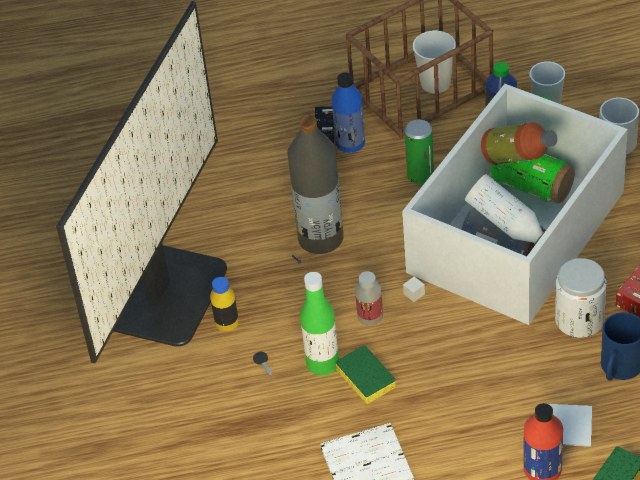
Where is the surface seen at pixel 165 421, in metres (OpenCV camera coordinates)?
(-0.274, 0.322, 3.431)

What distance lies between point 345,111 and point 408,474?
803 millimetres

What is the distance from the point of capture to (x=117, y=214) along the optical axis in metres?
3.303

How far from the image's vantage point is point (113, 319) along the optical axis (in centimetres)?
338.6

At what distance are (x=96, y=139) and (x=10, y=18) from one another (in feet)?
1.465

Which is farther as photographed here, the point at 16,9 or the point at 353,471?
the point at 16,9

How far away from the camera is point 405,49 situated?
3.982 m

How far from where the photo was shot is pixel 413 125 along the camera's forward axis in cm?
369.6

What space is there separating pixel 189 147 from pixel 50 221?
386 millimetres

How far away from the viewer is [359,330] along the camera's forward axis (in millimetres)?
3539

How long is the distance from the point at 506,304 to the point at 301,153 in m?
0.462

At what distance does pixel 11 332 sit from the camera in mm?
3597

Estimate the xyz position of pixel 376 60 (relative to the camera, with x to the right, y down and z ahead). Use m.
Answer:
(0.111, -0.352, 3.794)

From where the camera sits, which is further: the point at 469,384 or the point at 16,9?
the point at 16,9

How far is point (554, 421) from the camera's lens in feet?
10.494

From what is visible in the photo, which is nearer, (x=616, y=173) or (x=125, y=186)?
(x=125, y=186)

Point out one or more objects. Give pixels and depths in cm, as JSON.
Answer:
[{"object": "bottle", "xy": [543, 444], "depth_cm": 319.9}]

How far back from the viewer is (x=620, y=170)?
3.653 m
